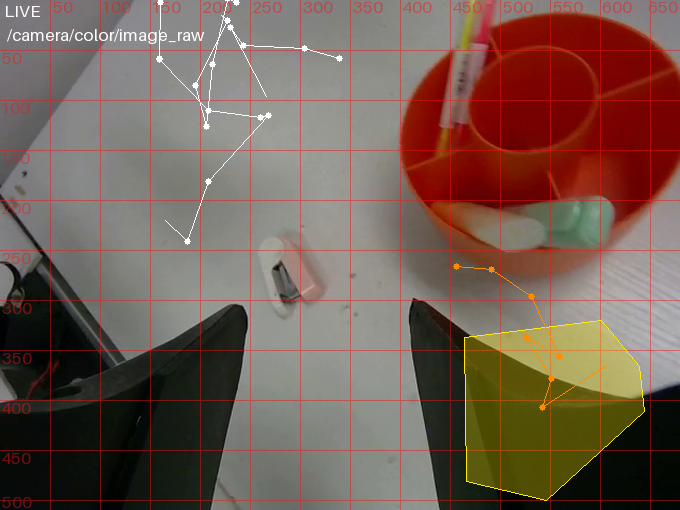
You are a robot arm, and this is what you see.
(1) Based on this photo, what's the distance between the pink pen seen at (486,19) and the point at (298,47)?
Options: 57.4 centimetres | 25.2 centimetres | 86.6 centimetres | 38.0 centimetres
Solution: 25.2 centimetres
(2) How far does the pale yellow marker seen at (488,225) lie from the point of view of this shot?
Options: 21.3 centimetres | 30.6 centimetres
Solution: 21.3 centimetres
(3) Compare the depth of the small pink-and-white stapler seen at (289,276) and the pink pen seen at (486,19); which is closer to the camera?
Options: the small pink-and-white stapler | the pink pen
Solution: the pink pen
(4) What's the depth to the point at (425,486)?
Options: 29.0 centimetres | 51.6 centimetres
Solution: 29.0 centimetres
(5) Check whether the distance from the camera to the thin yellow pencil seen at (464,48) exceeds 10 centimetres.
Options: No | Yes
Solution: Yes
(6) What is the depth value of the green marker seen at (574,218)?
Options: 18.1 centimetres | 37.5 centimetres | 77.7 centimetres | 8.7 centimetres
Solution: 18.1 centimetres
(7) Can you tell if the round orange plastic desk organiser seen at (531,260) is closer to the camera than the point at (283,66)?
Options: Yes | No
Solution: Yes
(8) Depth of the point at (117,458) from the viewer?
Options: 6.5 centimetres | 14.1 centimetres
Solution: 6.5 centimetres
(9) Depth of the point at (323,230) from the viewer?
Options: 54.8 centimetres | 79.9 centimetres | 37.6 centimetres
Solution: 37.6 centimetres
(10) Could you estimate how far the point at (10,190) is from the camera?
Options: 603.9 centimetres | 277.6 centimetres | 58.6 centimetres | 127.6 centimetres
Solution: 58.6 centimetres
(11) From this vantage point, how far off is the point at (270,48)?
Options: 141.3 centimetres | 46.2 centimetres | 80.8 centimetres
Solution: 46.2 centimetres
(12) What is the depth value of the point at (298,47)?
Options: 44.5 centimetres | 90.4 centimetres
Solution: 44.5 centimetres
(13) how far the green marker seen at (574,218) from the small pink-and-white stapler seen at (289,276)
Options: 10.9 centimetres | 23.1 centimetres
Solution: 23.1 centimetres
